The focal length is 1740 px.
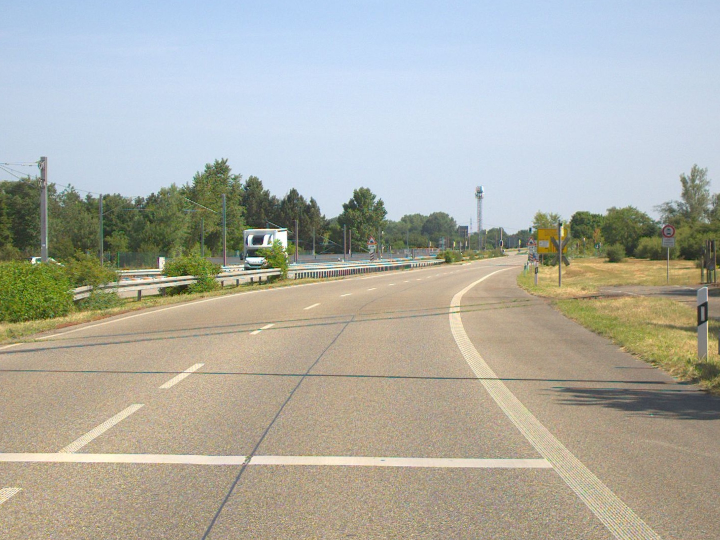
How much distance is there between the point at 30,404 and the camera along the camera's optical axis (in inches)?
661

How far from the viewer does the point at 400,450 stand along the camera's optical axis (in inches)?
523

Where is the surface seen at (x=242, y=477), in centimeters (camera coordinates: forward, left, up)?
(1169, 79, -139)

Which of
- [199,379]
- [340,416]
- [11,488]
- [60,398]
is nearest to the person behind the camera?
[11,488]

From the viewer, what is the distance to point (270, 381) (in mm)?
19887

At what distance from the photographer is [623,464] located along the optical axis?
1262 cm

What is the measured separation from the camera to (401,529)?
376 inches

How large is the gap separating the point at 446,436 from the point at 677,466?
2453 millimetres

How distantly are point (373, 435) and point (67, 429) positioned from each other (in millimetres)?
2585

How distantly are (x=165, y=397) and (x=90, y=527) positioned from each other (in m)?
8.22

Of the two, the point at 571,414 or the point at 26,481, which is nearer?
the point at 26,481

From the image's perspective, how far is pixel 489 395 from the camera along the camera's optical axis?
725 inches

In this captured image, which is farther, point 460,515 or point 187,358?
point 187,358

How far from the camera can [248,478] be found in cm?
1171

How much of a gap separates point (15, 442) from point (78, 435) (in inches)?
27.1

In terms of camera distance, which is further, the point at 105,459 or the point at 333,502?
the point at 105,459

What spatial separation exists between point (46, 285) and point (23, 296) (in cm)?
191

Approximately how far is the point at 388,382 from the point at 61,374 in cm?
404

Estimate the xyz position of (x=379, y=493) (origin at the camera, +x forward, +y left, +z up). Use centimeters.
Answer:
(1099, -12, -140)

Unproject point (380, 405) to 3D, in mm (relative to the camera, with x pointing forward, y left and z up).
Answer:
(17021, -205, -1321)

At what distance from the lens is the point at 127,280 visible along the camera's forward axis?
48.6 metres

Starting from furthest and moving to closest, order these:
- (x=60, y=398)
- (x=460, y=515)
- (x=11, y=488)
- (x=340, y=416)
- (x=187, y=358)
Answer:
(x=187, y=358)
(x=60, y=398)
(x=340, y=416)
(x=11, y=488)
(x=460, y=515)

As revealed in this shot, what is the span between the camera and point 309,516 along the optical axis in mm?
9998
